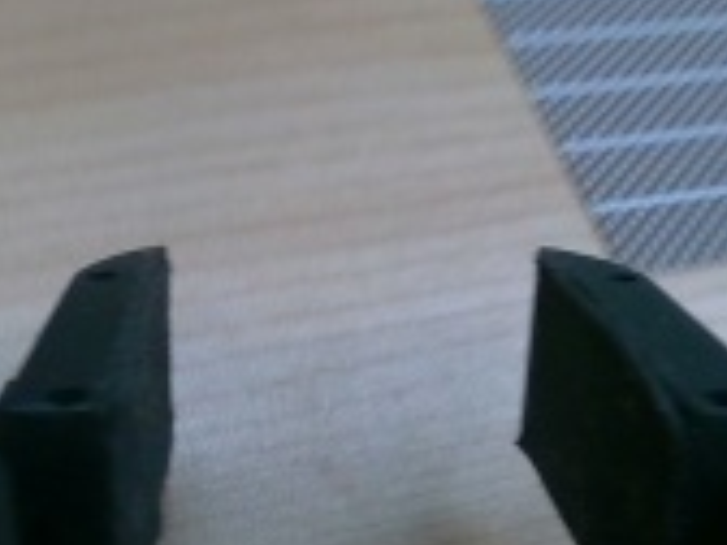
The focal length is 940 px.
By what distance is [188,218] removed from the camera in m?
0.14

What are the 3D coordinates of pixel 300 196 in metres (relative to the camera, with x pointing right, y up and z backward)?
(-0.010, 0.012, -0.144)

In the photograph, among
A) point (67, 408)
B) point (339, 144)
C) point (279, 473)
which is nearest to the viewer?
point (67, 408)

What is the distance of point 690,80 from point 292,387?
97 mm

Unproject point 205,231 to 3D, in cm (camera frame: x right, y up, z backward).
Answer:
(-2.4, 0.6, -13.7)

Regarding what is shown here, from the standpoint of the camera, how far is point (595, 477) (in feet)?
0.29

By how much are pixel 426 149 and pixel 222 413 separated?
0.190 feet

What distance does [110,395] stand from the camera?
7.2 cm

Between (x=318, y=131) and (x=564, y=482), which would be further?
(x=318, y=131)

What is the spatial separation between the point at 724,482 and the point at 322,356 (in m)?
0.06

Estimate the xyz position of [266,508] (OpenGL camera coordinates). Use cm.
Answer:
(-1.2, -2.9, -11.6)

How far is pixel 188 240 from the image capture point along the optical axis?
13.6 centimetres

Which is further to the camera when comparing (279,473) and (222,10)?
(222,10)

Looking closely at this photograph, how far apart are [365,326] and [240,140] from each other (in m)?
0.04

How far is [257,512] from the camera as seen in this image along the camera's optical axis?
0.12m

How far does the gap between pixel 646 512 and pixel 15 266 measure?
0.09 m

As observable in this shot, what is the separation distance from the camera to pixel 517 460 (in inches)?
4.97

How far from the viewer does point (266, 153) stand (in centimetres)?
14.8

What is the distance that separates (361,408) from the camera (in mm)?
126

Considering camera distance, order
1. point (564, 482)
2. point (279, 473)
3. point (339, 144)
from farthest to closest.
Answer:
point (339, 144) → point (279, 473) → point (564, 482)

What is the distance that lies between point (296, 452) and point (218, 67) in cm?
7.0

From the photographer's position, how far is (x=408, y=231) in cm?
14.4

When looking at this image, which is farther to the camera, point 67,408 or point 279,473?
point 279,473
